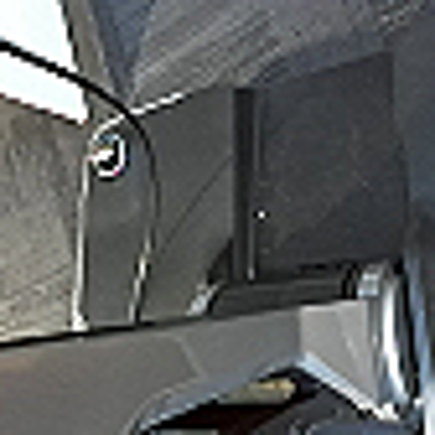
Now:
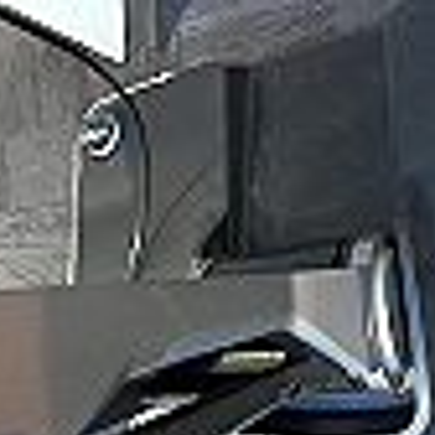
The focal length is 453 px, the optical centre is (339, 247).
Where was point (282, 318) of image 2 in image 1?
moved
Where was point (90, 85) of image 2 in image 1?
[65, 157]
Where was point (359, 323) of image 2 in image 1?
moved
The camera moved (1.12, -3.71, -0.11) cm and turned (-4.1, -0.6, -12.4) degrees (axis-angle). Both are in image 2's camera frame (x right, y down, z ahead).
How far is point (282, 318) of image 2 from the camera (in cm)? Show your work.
Match in image 1: it moved, so can't triangulate
Estimated depth ~ 24.6 cm
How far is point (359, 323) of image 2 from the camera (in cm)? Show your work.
Match in image 1: it moved, so can't triangulate
Estimated depth ~ 31.1 cm
